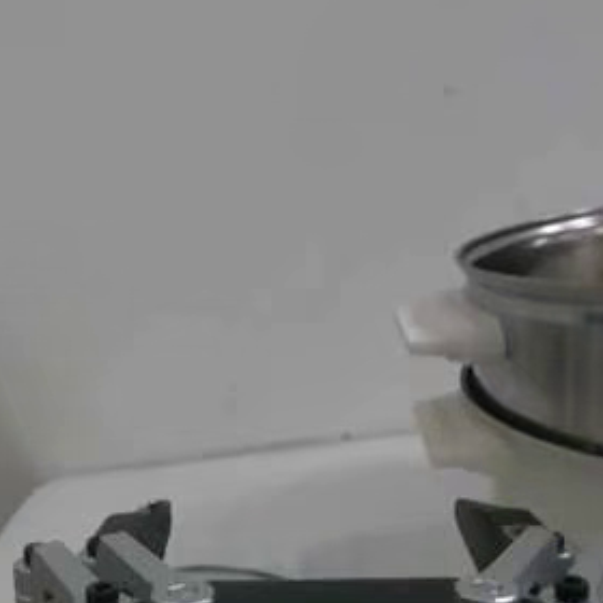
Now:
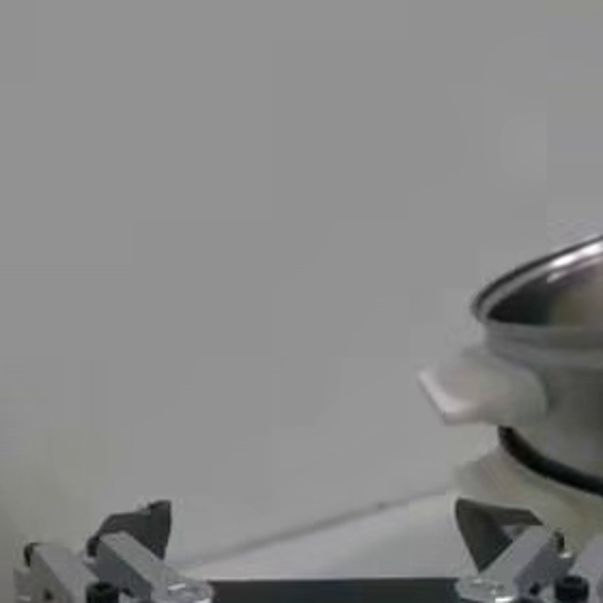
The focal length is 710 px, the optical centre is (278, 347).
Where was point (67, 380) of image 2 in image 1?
[64, 270]
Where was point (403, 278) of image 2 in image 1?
[404, 223]
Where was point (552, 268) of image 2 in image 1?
[540, 233]
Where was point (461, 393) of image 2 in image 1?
[429, 327]
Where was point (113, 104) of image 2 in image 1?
[146, 1]
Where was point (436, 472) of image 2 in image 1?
[402, 414]
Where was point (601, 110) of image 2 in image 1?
out of view
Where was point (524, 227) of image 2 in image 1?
[529, 192]
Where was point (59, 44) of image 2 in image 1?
out of view
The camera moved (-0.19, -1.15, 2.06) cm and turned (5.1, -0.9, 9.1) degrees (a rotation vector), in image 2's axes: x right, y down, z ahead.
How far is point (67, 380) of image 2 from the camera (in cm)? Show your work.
Match in image 1: (64, 270)
Lens distortion: small
Without the rotation = (64, 270) rotated by (-5.1, 0.9, -9.1) degrees = (72, 367)
Disparity in y = 367 - 380 = -13 px
Pixels from centre = 367 - 347 = 20 px
Depth = (focal length · move down - pixels from centre · move ahead) / disparity = (710 · (-1.15) - 20 · 2.06) / (-13) = (-816.5 - 41.2) / (-13) = -857.7 / (-13) = 66.0 cm
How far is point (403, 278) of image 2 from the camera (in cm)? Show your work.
Match in image 1: (404, 223)
Lens distortion: small
Without the rotation = (404, 223) rotated by (-5.1, 0.9, -9.1) degrees = (398, 268)
Disparity in y = 268 - 278 = -10 px
Pixels from centre = 268 - 347 = -79 px
Depth = (focal length · move down - pixels from centre · move ahead) / disparity = (710 · (-1.15) - (-79) · 2.06) / (-10) = (-816.5 - (-162.74)) / (-10) = -653.76 / (-10) = 65.4 cm
